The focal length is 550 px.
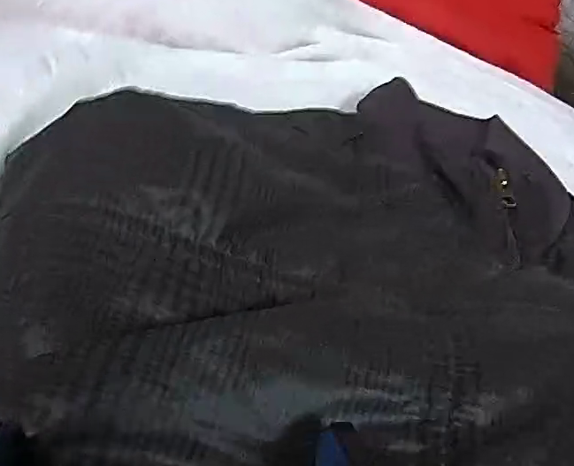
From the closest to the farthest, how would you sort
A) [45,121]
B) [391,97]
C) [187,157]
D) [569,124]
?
[187,157]
[45,121]
[391,97]
[569,124]

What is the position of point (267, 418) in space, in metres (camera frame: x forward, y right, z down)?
(0.127, -0.004, 0.045)

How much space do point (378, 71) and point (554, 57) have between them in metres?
0.435

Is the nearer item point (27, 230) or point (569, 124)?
point (27, 230)

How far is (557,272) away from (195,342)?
238mm

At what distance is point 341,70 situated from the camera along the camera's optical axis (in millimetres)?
443

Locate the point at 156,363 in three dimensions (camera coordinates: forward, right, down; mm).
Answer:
(127, -31, 32)

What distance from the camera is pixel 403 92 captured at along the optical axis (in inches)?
14.84

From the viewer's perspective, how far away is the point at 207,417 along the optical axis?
0.122 meters

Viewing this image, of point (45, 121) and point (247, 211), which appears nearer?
point (247, 211)

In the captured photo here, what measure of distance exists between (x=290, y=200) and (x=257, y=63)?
24.8 centimetres

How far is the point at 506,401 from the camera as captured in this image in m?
0.160

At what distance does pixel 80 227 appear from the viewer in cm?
15.0

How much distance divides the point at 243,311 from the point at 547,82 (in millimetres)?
742

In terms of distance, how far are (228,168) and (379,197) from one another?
10.3 cm

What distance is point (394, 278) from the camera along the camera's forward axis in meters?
0.186

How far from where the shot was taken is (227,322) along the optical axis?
0.471 ft

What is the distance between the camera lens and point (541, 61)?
70.1 centimetres

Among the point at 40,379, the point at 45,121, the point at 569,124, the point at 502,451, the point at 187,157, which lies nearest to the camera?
the point at 40,379

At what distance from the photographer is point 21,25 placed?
1.191 ft

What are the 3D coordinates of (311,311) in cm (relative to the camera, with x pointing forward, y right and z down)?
(15.7, 0.7, 2.3)

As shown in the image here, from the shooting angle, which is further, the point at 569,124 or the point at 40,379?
the point at 569,124

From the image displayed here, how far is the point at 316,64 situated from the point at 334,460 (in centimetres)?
38.1
